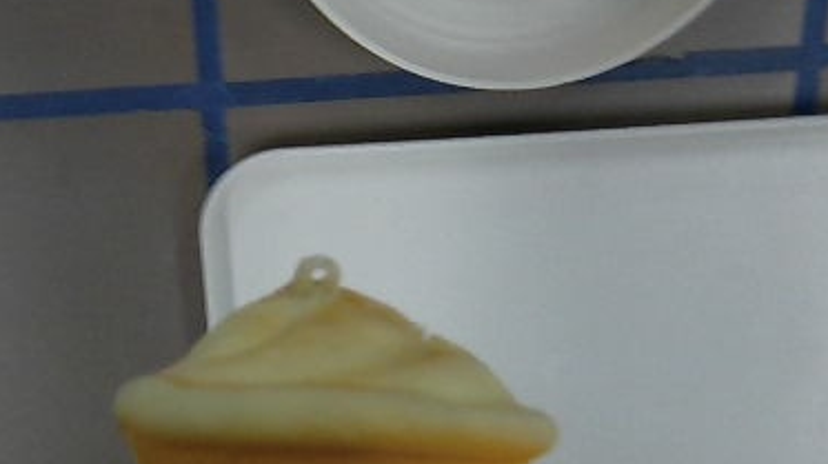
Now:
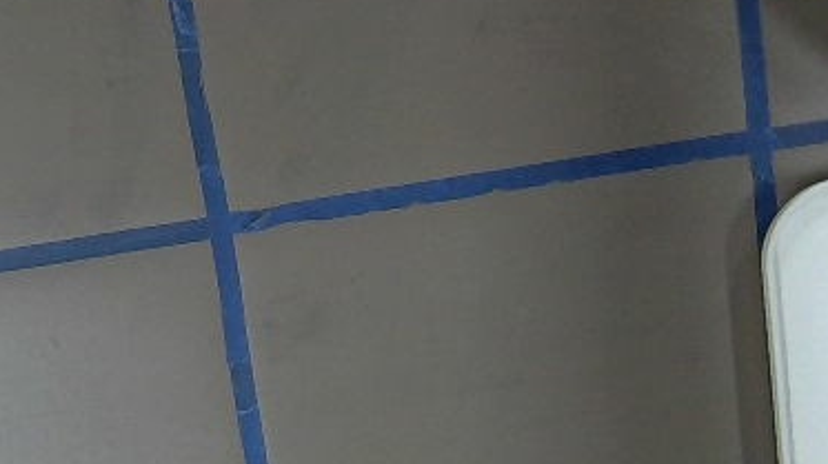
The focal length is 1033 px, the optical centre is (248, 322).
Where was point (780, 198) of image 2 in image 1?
[231, 159]
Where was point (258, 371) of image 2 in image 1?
out of view
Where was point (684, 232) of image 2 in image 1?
[129, 185]
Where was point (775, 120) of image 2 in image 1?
[229, 75]
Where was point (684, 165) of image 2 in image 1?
[128, 114]
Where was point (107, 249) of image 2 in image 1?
out of view
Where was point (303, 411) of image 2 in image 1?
out of view
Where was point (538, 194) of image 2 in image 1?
out of view
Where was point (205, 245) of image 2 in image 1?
out of view
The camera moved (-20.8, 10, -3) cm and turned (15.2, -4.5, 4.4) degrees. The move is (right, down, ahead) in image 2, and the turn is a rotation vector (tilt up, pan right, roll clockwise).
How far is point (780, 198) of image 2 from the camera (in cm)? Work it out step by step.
Same point in image 1: (231, 159)
Lens distortion: small
With the camera's turn undone = (231, 159) rotated by (-15.2, 4.5, -4.4) degrees = (311, 433)
Disparity in x = 311 - 780 = -469 px
Pixels from centre = 311 - 248 = 63 px
Depth = (focal length * move right - pixels from centre * move ahead) / disparity = (1033 * (-20.8) - 63 * (-3)) / (-469) = (-21486.4 - (-189)) / (-469) = -21297.4 / (-469) = 45.4 cm
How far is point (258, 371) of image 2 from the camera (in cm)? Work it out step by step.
Same point in image 1: out of view, so can't triangulate
Depth by eye ~ 46.8 cm
